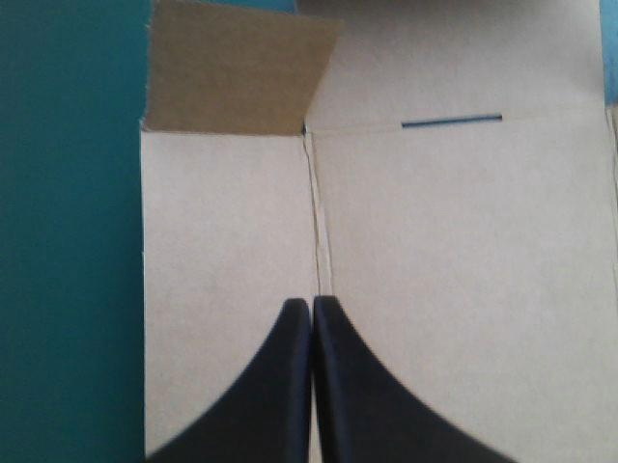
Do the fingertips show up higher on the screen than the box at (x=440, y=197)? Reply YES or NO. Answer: NO
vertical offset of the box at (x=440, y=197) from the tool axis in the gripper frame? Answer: 28 mm down
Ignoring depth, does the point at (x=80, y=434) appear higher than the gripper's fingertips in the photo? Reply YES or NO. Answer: NO
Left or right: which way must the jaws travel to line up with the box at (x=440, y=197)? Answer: right
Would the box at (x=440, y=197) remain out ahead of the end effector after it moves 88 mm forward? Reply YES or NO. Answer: YES
